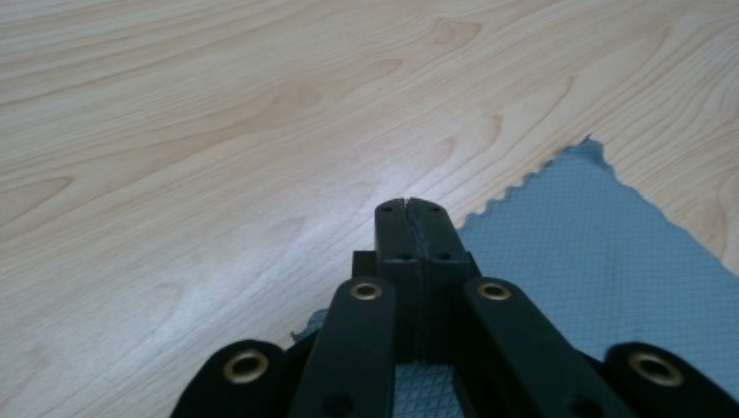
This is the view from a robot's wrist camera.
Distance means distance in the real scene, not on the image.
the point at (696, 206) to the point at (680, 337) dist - 0.077 meters
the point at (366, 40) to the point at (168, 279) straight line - 0.160 meters
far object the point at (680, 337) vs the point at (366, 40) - the point at (366, 40)
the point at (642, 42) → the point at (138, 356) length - 0.330 meters
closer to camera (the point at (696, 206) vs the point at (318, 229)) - the point at (318, 229)
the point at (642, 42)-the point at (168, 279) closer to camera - the point at (168, 279)
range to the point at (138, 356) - 0.122 meters
